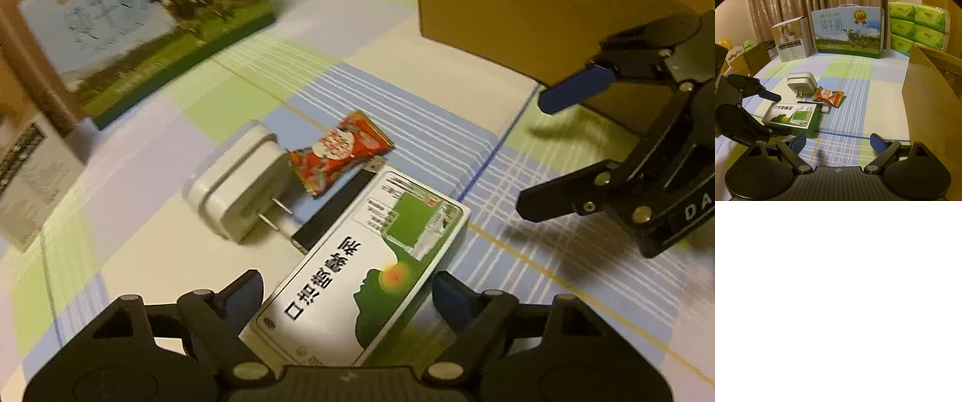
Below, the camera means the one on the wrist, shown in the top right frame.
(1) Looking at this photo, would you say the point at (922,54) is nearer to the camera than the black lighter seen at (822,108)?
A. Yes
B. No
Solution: A
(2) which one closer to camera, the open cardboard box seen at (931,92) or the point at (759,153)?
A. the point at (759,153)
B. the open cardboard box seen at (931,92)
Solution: A
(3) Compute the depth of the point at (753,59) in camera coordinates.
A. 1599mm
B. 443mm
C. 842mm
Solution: C
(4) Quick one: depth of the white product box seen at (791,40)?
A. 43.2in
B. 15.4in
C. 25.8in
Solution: B
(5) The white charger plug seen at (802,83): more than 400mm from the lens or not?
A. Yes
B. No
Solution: B
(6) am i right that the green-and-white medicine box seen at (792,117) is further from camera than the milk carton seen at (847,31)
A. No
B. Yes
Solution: A
